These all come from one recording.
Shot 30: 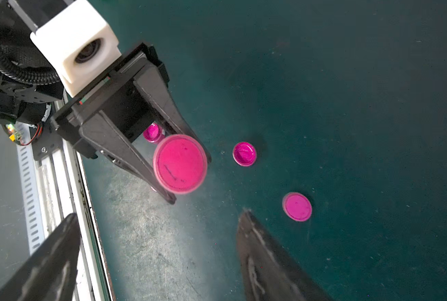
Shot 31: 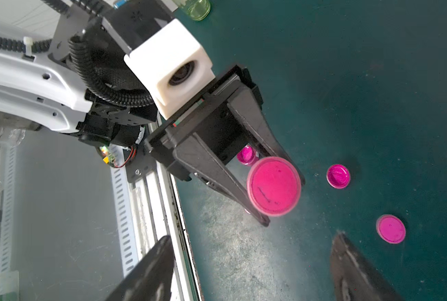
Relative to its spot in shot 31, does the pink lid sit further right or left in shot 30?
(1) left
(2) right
1
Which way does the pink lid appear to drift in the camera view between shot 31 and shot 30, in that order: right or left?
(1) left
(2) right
1
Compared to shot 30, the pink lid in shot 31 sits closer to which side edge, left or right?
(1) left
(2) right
2
